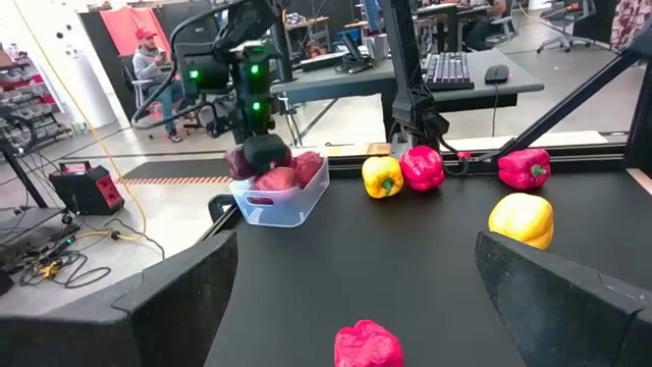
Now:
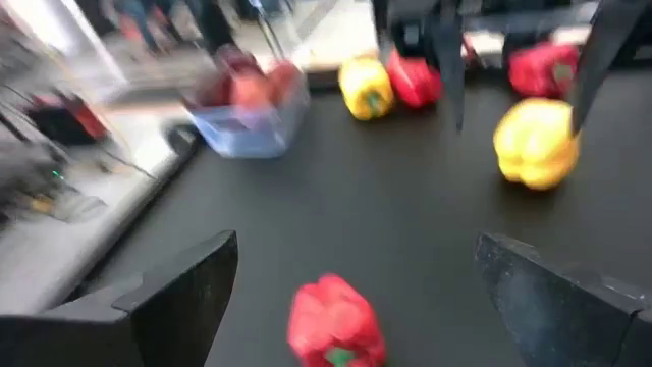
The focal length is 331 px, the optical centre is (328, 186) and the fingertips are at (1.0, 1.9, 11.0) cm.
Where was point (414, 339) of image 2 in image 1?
out of view
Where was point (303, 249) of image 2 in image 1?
[333, 302]
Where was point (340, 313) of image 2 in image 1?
[374, 345]
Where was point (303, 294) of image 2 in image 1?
[342, 334]
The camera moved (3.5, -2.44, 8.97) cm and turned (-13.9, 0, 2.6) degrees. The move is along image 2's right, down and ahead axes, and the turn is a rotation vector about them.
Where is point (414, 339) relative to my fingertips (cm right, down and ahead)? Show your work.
In image 1: out of view, so can't triangulate
Depth by eye ≈ 27.0 cm
Right of the camera = (x − centre x) × depth / focal length = (414 − 328) × 27.0 / 331 = 7.0 cm
Down from the camera = (y − centre y) × depth / focal length = (339 − 186) × 27.0 / 331 = 12.5 cm
Offset = (right, down, depth) − fingertips = (7.0, 12.5, 27.0) − (1.0, 1.9, 11.0) = (6.0, 10.6, 16.0) cm
Is that point where the fingertips would close? no
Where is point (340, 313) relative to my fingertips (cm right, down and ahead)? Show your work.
In image 1: (374, 345)
Lens distortion: small
With the camera's turn undone = (374, 345) rotated by (13.9, 0, -2.6) degrees = (375, 253)
Parallax in y = 253 − 313 = -60 px
Pixels from centre = 253 − 186 = 67 px
Depth = (focal length × move down − pixels from centre × move ahead) / parallax = (331 × (-2.44) − 67 × 8.97) / (-60) = (-807.64 − 600.99) / (-60) = -1408.63 / (-60) = 23.5 cm
Right of the camera = (x − centre x) × depth / focal length = (340 − 328) × 23.5 / 331 = 0.9 cm
Down from the camera = (y − centre y) × depth / focal length = (313 − 186) × 23.5 / 331 = 9.0 cm
Offset = (right, down, depth) − fingertips = (0.9, 9.0, 23.5) − (1.0, 1.9, 11.0) = (-0.1, 7.1, 12.5) cm
Is that point where the fingertips would close? no
